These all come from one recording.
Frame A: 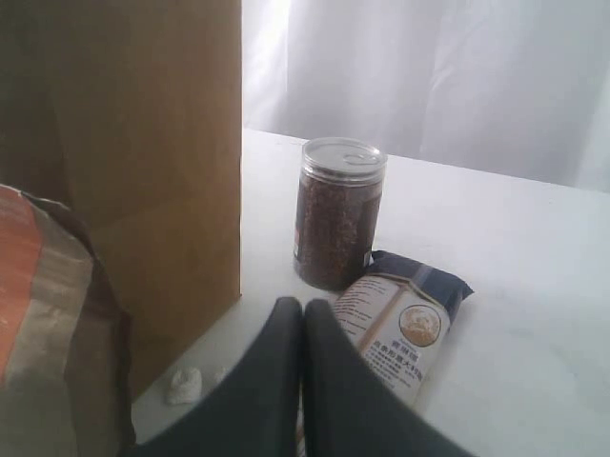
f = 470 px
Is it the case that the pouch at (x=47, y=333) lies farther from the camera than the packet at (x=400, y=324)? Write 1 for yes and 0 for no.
0

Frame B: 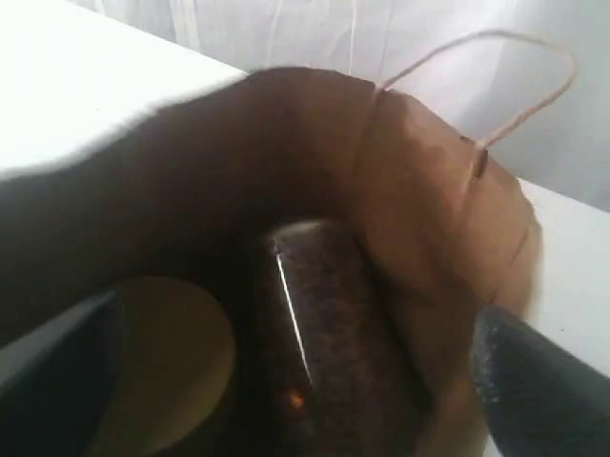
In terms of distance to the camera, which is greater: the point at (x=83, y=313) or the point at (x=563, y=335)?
the point at (x=563, y=335)

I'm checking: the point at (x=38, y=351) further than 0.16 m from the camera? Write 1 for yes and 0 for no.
0

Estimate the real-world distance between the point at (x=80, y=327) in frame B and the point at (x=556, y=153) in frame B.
0.628 m

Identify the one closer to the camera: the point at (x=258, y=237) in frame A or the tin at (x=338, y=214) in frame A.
the tin at (x=338, y=214) in frame A

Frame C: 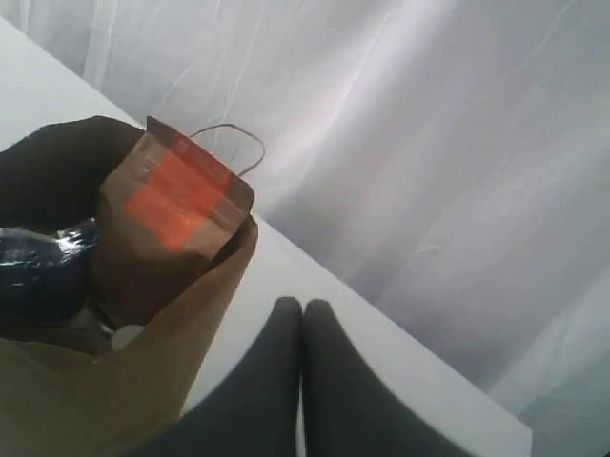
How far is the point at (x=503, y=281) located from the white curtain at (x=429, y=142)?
0.246 m

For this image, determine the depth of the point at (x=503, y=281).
0.738 m

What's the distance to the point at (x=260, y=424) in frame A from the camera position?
0.066 m

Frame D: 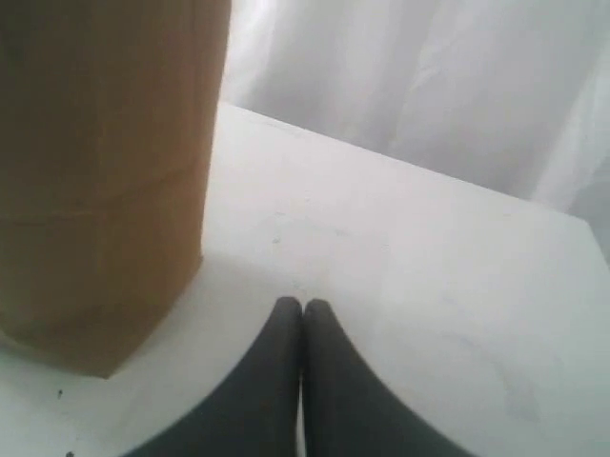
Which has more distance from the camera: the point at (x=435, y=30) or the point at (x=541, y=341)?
the point at (x=435, y=30)

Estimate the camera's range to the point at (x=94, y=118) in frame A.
0.216 m

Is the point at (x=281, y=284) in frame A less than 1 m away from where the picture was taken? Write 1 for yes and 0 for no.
1

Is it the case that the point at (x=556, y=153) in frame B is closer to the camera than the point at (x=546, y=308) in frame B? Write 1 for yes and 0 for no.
0

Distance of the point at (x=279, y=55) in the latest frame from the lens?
0.758 m

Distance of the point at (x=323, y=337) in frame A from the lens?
0.094 m

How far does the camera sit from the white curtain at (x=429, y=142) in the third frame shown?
0.718 m

